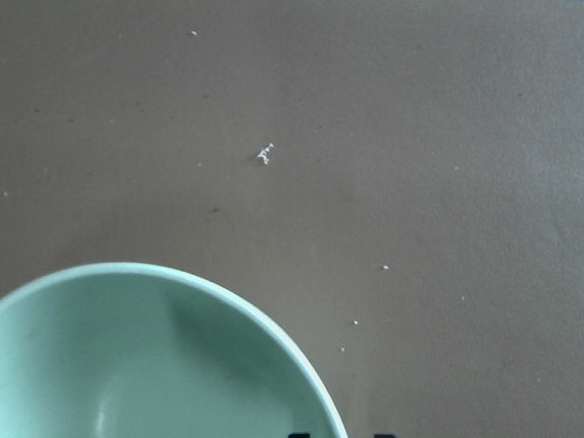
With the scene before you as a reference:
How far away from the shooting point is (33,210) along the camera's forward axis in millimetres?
196

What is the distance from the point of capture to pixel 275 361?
0.162 m

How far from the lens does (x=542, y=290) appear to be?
170 mm

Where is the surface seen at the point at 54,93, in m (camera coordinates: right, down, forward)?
(-0.100, -0.053, 0.198)

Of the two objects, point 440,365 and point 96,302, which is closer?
point 96,302

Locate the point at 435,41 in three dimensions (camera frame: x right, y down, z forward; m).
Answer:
(0.056, -0.069, 0.179)

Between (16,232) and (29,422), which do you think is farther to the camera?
(16,232)

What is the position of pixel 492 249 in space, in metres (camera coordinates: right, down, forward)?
(0.075, 0.011, 0.173)

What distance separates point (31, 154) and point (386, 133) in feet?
0.484

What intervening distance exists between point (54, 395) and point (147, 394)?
0.102 ft

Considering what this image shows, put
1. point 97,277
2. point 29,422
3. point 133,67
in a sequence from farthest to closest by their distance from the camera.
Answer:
point 133,67 → point 29,422 → point 97,277

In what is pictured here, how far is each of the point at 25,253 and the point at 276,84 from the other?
0.411 ft

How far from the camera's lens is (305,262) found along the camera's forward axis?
18.1cm

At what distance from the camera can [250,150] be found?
0.611 feet

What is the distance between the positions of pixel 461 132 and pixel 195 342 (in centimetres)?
12.7

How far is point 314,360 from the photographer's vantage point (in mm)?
179

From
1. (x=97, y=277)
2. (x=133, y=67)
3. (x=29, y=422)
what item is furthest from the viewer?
(x=133, y=67)

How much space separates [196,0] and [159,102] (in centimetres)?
4.5

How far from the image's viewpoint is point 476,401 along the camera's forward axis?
0.561 feet

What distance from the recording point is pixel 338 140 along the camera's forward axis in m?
0.182

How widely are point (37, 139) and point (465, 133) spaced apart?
175 millimetres

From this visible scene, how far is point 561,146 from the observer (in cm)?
17.2

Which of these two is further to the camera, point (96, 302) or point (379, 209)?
point (379, 209)
